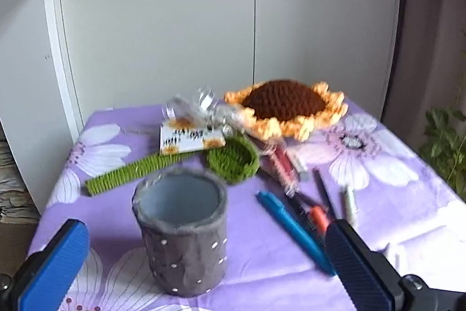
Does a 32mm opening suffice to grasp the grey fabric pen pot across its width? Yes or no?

No

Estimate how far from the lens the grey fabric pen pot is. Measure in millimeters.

Approximately 230mm

